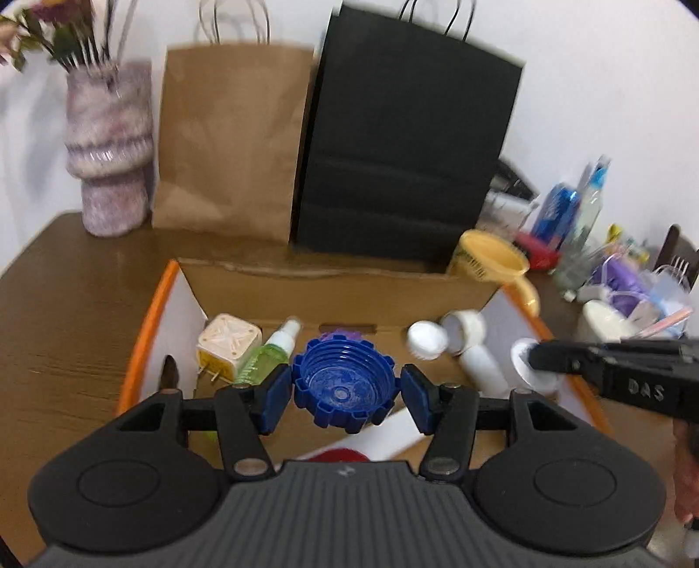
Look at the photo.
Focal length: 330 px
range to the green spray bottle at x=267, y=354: 24.2 centimetres
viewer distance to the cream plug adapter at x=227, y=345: 23.4 centimetres
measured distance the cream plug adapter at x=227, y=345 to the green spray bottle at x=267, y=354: 3.1 centimetres
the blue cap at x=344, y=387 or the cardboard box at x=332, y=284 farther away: The cardboard box
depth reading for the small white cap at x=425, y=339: 31.2 centimetres
